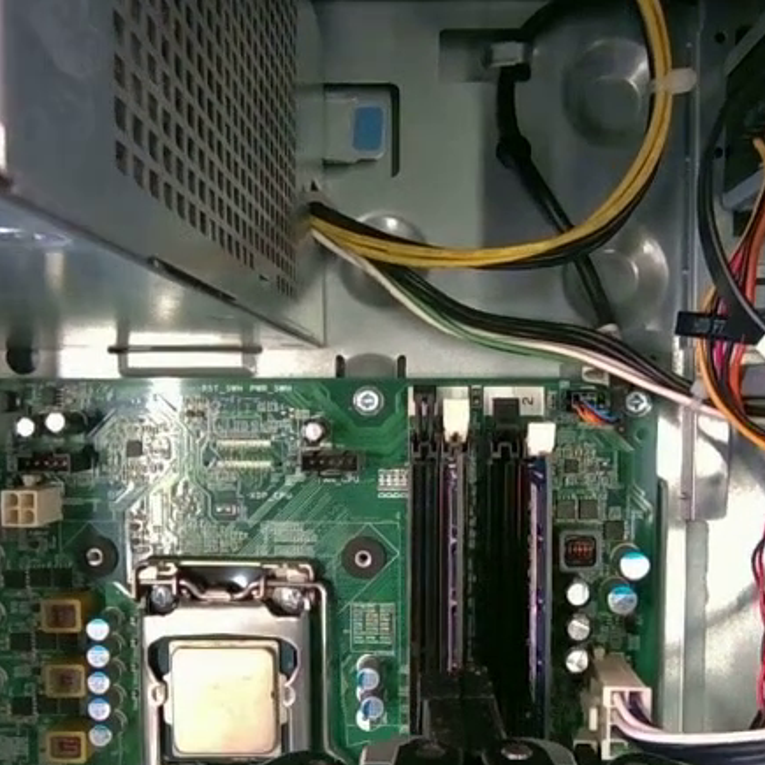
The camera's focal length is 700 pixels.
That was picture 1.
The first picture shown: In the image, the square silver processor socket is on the left.
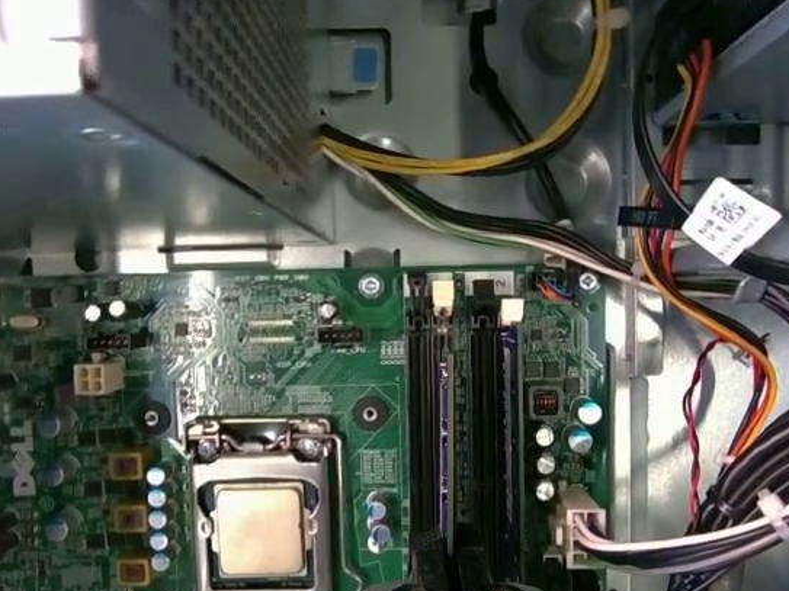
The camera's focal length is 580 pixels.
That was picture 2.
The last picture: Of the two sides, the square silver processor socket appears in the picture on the left.
